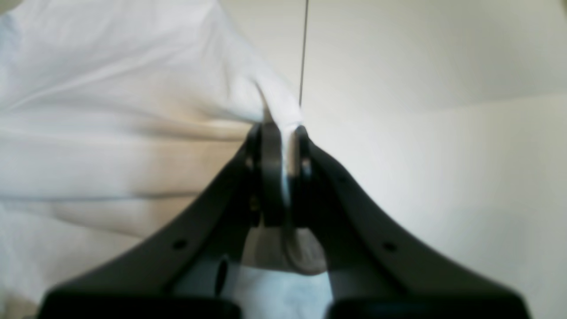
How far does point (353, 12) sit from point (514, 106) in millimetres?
126

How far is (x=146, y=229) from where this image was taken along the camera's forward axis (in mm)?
132

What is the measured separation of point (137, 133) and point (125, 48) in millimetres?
50

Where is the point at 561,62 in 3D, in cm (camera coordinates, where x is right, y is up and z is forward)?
(18.8, 6.6, 16.0)

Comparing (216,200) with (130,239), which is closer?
(216,200)

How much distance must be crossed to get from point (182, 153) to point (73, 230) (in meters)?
0.073

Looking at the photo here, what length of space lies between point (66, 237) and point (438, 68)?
248 mm

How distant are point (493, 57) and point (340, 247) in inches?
7.05

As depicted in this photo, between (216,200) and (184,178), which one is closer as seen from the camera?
(216,200)

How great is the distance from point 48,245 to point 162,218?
6.4 centimetres

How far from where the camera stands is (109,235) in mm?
133

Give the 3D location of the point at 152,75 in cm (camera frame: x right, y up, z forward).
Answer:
(-7.6, 4.9, 13.9)

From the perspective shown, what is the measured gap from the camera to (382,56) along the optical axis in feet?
0.535

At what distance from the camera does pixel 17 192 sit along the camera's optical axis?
13.0 cm

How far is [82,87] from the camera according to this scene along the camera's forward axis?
134 millimetres

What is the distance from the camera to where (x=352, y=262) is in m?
0.065

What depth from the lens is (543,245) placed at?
0.162m

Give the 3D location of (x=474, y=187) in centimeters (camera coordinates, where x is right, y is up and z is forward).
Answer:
(12.8, -1.9, 16.2)

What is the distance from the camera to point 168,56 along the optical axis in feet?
0.462

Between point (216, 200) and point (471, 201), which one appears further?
point (471, 201)

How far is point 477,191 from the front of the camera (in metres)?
0.162
